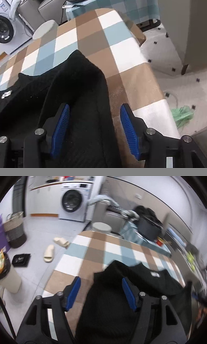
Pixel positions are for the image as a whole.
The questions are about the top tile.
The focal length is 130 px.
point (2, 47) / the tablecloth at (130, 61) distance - 2252 mm
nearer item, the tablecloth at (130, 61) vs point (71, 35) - the tablecloth at (130, 61)
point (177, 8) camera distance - 386 mm
